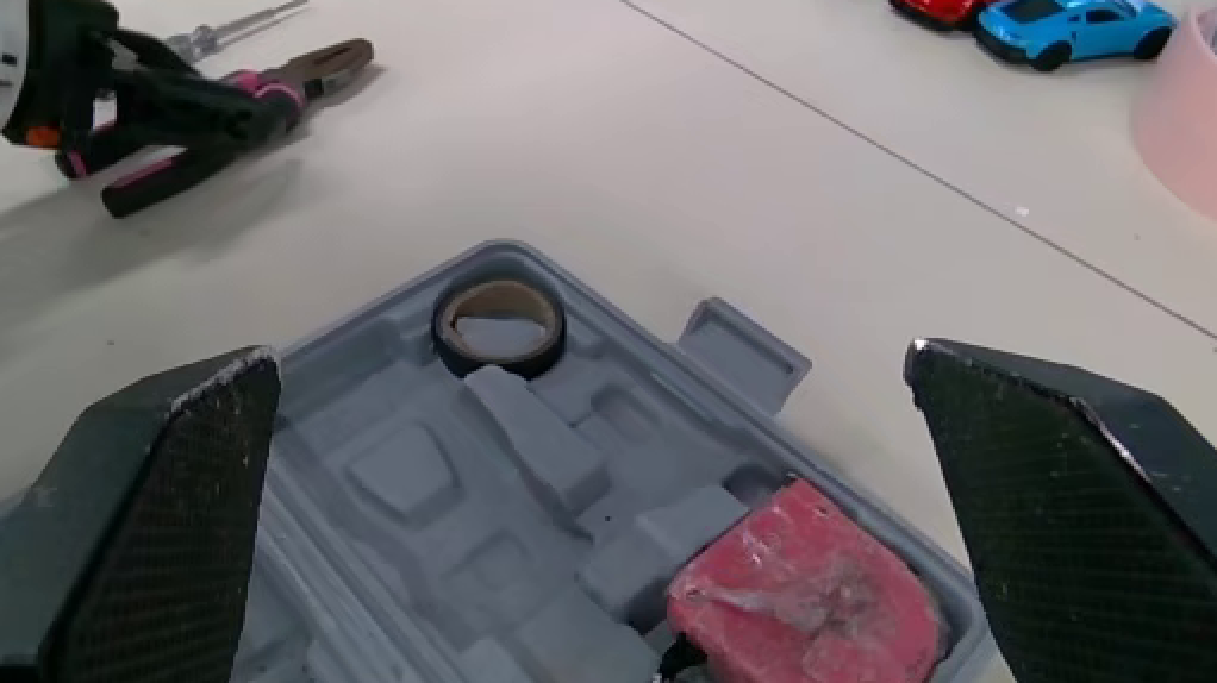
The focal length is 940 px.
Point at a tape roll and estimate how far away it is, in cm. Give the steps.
Position in the image: (496, 296)
Edges: (432, 329), (565, 329)
Size in the image = 565 - 432 = 133 px
True size ≈ 4.5 cm
Distance = focal length · true size / size in the image = 940 · 4.5 / 133 = 31.8 cm
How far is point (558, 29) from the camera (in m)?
0.50
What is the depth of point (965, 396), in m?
0.09
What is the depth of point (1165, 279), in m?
0.35
